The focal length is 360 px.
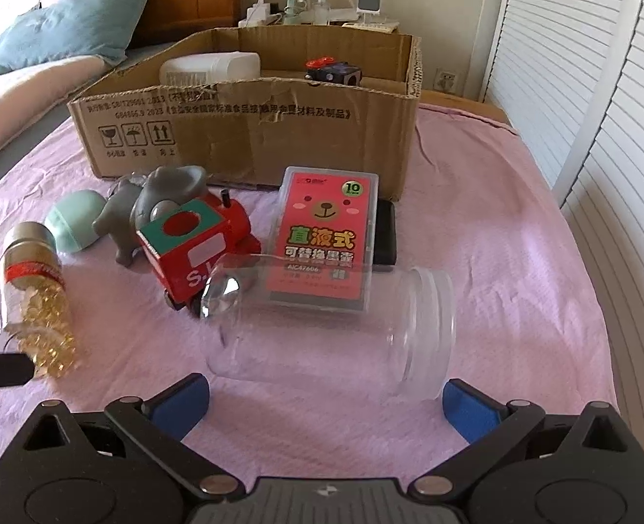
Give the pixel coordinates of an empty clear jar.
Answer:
(334, 331)

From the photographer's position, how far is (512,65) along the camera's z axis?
0.838 m

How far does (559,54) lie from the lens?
556mm

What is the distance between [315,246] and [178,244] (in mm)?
70

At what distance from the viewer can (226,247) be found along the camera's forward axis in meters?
0.157

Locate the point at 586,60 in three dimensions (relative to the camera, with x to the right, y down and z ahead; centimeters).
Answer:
(47.3, -38.3, 45.4)

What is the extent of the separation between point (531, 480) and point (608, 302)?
0.467 m

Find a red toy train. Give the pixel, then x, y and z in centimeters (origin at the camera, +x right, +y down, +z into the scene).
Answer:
(192, 248), at (-5.3, -0.6, 14.4)

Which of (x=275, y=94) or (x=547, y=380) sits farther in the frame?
(x=275, y=94)

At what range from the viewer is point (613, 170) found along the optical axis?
0.372m

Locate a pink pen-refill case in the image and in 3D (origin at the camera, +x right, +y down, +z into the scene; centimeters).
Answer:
(325, 238), at (0.2, -1.2, 18.6)

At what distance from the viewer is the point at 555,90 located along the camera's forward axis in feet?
1.946

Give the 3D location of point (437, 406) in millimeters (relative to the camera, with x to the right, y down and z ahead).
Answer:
(50, 62, 143)

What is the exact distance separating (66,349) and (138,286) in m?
0.058

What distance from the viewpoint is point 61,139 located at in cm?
33.2

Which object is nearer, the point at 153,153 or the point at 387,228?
the point at 387,228

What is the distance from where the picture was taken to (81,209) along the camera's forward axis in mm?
200

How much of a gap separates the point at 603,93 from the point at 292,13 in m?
0.878

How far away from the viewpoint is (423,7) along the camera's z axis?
96.7 cm

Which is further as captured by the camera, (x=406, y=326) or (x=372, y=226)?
(x=372, y=226)
